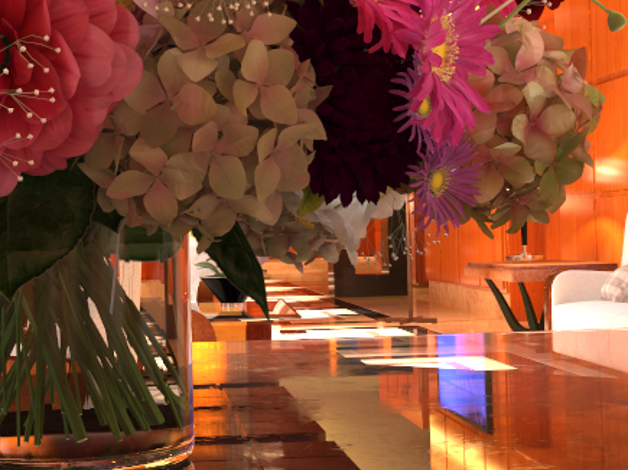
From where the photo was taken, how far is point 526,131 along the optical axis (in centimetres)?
66

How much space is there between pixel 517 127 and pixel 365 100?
0.28 feet

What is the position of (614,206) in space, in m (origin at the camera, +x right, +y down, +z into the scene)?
(2.05, -0.19, 8.94)

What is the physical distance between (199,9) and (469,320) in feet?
37.5

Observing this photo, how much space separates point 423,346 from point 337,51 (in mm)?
829

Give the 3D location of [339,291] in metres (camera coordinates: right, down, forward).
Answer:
(0.32, 0.73, 16.34)

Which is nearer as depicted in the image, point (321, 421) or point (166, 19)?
point (166, 19)

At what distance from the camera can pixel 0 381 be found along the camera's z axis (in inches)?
26.2

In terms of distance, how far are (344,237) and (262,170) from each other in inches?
6.7

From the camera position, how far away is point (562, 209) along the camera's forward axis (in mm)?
10014

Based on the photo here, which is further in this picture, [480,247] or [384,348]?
[480,247]

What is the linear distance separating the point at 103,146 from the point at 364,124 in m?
0.13

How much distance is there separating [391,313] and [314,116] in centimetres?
1257

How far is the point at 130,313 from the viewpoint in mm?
678

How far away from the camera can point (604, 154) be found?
29.8 feet

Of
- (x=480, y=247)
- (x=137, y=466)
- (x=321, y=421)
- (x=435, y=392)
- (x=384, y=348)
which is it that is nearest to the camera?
(x=137, y=466)

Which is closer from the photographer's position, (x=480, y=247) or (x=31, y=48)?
(x=31, y=48)

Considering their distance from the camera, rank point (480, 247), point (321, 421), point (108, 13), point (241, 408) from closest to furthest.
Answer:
point (108, 13), point (321, 421), point (241, 408), point (480, 247)

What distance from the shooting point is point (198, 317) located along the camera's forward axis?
4682 millimetres

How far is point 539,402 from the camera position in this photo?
94 cm

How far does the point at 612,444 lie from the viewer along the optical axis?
0.76 meters

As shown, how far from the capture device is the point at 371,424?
85 cm

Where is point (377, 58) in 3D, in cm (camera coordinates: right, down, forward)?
(3, -8, 61)
